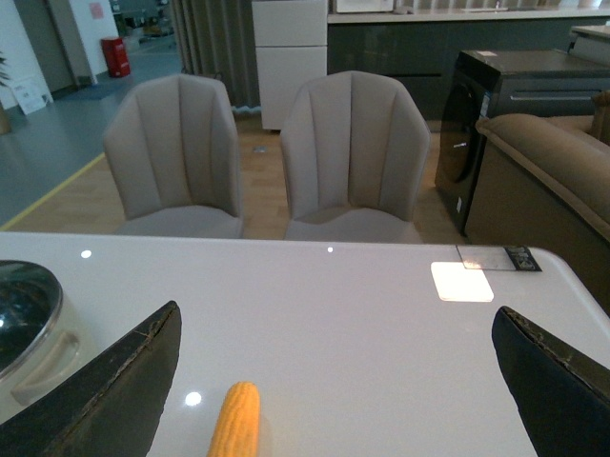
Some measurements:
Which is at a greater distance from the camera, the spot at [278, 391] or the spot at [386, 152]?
The spot at [386, 152]

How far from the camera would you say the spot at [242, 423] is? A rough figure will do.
0.38 m

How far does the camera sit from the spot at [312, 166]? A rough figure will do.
1.24 m

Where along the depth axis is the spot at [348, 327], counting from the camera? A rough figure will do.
0.57 m

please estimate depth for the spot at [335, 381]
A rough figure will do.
0.49 m

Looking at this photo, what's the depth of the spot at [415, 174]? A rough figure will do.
1.17 m

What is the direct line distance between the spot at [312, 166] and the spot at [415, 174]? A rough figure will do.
0.33 m

